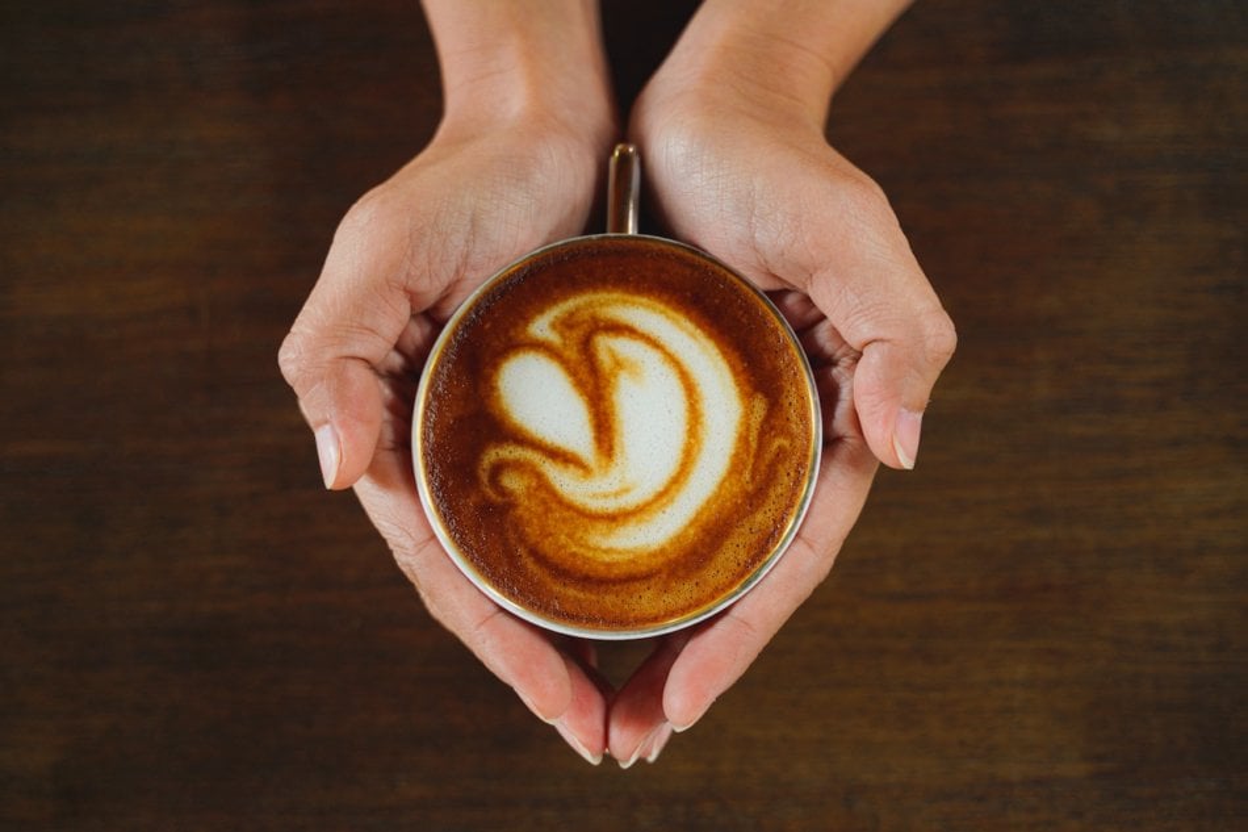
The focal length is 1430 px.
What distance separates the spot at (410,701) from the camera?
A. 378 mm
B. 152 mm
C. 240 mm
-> A
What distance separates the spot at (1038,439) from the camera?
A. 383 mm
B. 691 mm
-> A
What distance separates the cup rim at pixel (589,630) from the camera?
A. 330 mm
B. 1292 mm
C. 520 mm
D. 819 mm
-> A
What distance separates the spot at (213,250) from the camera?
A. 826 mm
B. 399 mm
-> B
